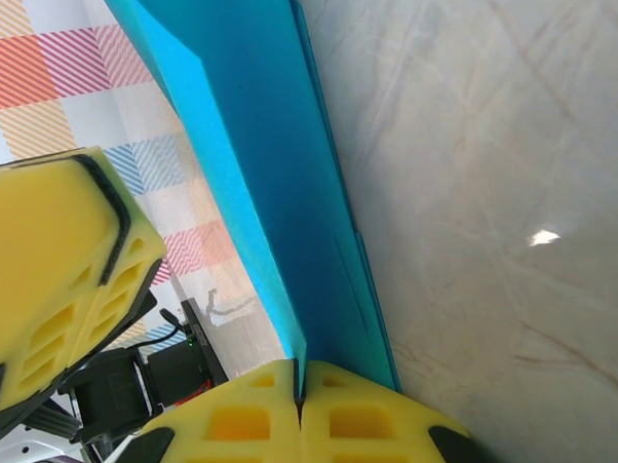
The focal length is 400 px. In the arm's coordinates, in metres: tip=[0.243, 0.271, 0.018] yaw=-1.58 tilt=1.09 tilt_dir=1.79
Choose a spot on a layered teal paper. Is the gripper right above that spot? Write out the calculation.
Layered teal paper: at (220, 44)
Where the gripper would land: (346, 359)
Gap right in the picture: about -0.021 m
Gap up in the picture: about 0.070 m
Picture right, in the arm's axes = (cos(yaw), sin(yaw)) = (cos(-1.58), sin(-1.58)) = (-0.009, -1.000)
Picture up, in the arm's axes = (-sin(yaw), cos(yaw)) = (1.000, -0.009)
Move = gap right * picture right + gap up * picture up = -0.021 * (-0.009, -1.000) + 0.070 * (1.000, -0.009) = (0.070, 0.020) m
New position = tip + move = (0.243, 0.271) + (0.070, 0.020) = (0.313, 0.291) m
Length of the move = sqrt(0.070^2 + 0.020^2) = 0.073 m
Lined up (within 0.02 m)? 0.073 >= 0.02, so no
